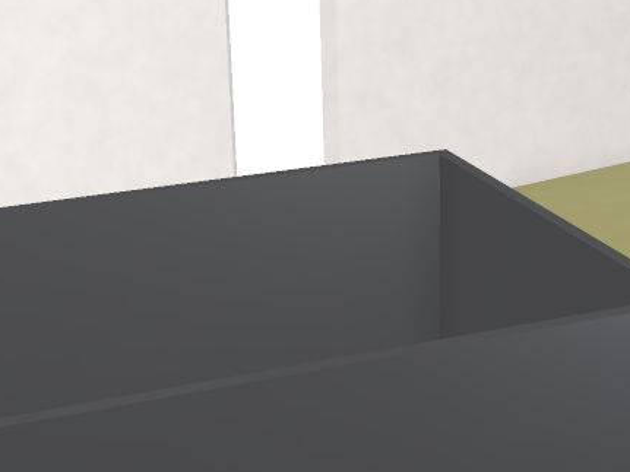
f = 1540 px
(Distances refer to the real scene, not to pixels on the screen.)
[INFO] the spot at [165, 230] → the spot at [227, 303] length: 0.1 metres
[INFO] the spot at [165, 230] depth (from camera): 1.3 metres
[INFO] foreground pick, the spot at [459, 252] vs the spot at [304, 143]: the spot at [459, 252]
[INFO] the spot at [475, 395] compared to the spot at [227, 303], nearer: the spot at [475, 395]
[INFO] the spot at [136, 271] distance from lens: 1.3 metres
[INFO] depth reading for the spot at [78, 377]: 1.3 metres
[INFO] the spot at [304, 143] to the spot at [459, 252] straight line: 1.4 metres
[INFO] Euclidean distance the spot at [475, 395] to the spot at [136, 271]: 0.4 metres
